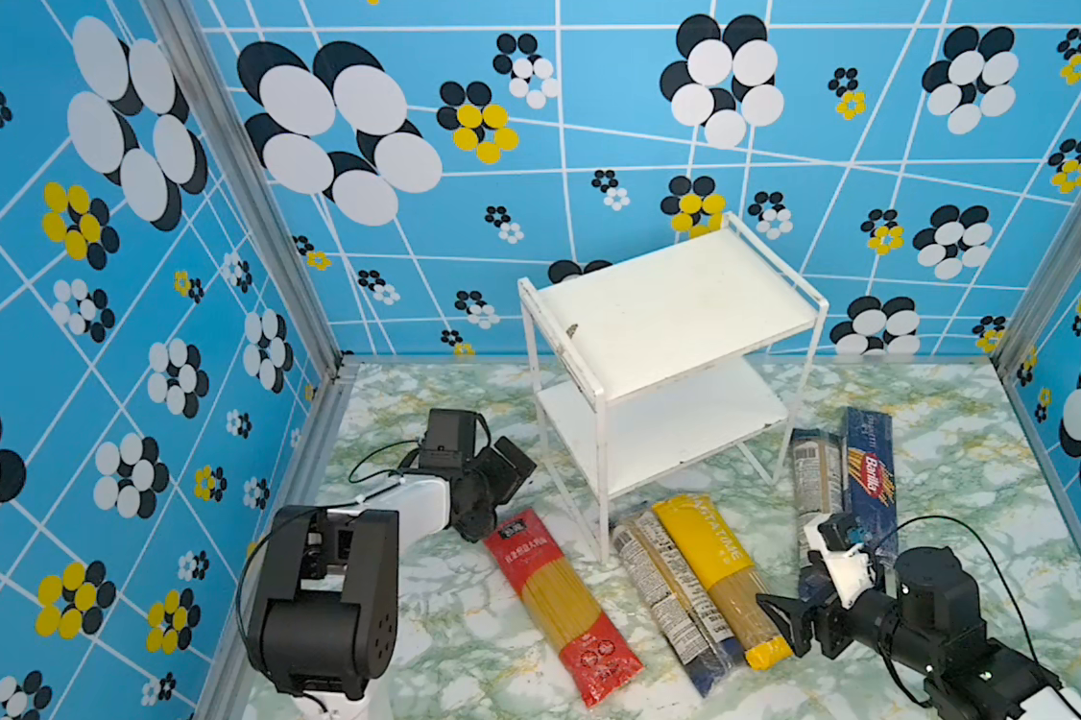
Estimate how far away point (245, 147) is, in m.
0.950
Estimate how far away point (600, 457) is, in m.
0.786
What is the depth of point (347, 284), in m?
1.152
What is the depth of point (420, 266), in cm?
112.3
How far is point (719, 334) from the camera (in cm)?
79.3
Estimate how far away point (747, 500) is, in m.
1.048
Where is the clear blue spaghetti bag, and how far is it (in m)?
(653, 564), 0.942 m
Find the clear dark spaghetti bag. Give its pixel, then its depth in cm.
(818, 457), 105.5 cm
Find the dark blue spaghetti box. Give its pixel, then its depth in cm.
(861, 429), 108.3 cm
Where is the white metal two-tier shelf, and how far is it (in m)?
(651, 362), 0.766 m
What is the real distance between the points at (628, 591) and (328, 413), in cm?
60.3
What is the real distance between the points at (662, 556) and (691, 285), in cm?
36.0
